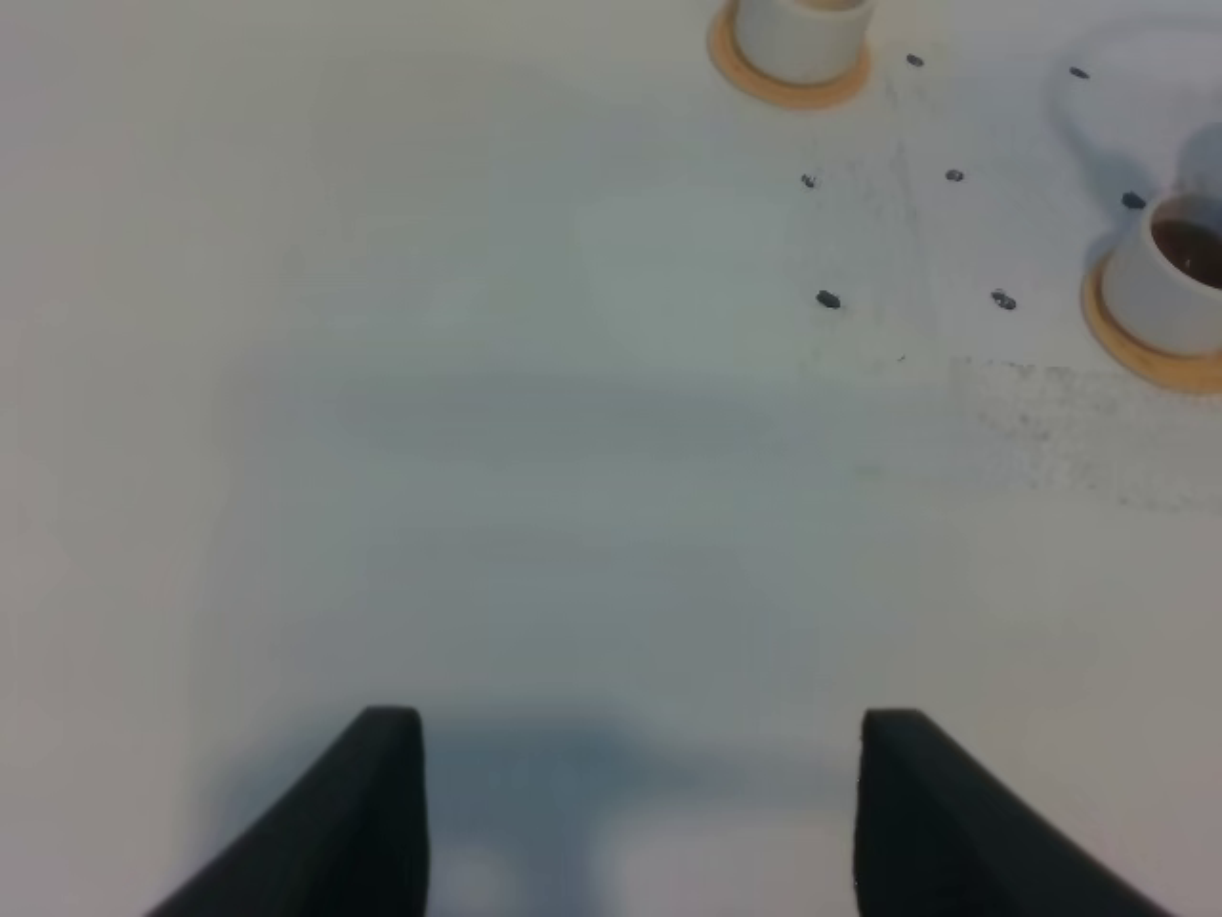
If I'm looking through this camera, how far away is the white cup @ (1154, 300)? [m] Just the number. 0.408
